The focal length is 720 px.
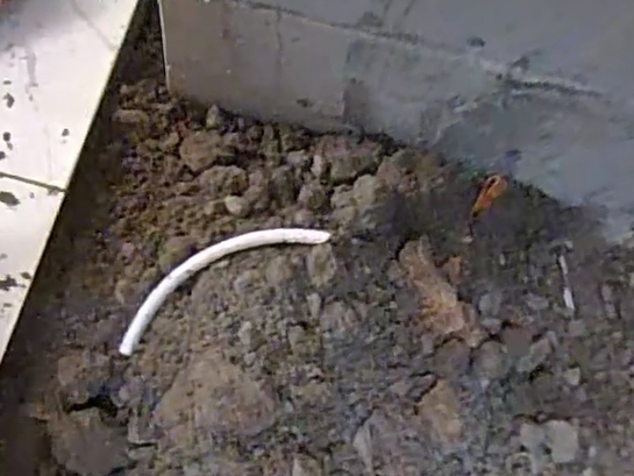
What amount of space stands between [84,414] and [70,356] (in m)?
0.047

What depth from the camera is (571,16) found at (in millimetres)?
426

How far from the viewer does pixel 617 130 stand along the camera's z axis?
519mm

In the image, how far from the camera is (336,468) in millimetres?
464

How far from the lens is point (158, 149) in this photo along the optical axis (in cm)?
57.9

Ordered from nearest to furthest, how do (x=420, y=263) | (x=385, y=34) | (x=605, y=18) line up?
(x=605, y=18) → (x=385, y=34) → (x=420, y=263)

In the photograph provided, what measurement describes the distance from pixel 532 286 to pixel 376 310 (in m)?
0.178

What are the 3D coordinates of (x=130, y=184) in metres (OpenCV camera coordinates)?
(-0.154, -0.043, 0.572)

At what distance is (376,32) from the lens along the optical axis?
478mm

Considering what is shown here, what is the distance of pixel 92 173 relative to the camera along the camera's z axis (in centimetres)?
57.0

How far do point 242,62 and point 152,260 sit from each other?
6.42 inches

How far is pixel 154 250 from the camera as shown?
0.543m

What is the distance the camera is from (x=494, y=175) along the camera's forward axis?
1.988 ft

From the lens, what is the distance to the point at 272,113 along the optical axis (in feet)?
1.907

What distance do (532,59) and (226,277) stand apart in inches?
9.46

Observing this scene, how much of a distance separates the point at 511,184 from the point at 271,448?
30.6 centimetres

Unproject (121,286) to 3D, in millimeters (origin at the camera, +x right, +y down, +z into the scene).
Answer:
(-154, 38, 540)

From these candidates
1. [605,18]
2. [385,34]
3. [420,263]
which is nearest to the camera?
[605,18]

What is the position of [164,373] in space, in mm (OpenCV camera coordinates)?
(-113, 99, 508)

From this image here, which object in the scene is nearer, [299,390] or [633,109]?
[299,390]

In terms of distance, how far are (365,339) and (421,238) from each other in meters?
0.099

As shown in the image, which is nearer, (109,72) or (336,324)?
(336,324)
